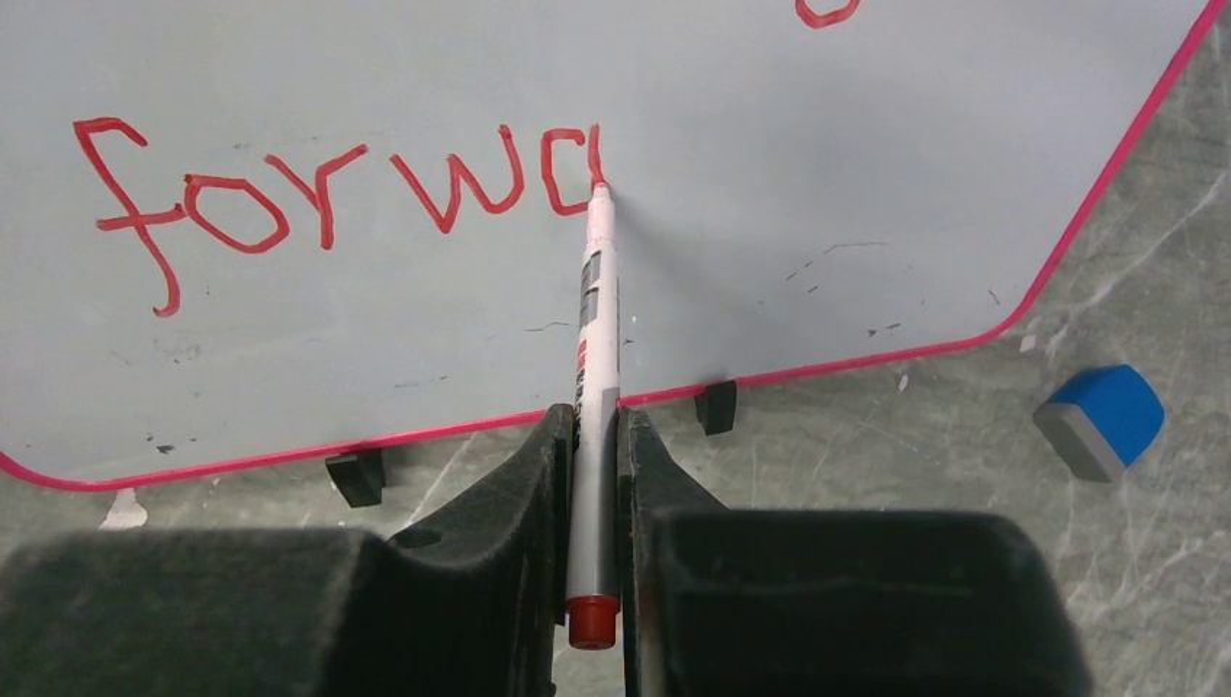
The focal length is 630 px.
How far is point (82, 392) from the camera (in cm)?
21.2
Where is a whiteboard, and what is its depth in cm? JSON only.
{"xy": [852, 151], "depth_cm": 20.0}
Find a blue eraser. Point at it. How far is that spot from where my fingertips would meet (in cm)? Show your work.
Where the fingertips would meet: pixel (602, 424), depth ≈ 14.9 cm
Blue eraser: pixel (1101, 417), depth ≈ 30.8 cm
Forward = object depth − fingertip depth = 30.8 − 14.9 = 15.9 cm
Right of the fingertips ≈ 24.0 cm
Down from the fingertips ≈ 1.7 cm
Straight-line distance = √(forward² + right² + down²) = √(15.9² + 24.0² + 1.7²) = 28.8 cm
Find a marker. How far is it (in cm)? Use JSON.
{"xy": [591, 584], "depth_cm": 10.6}
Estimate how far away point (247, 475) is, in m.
0.277
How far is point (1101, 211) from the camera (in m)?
0.345
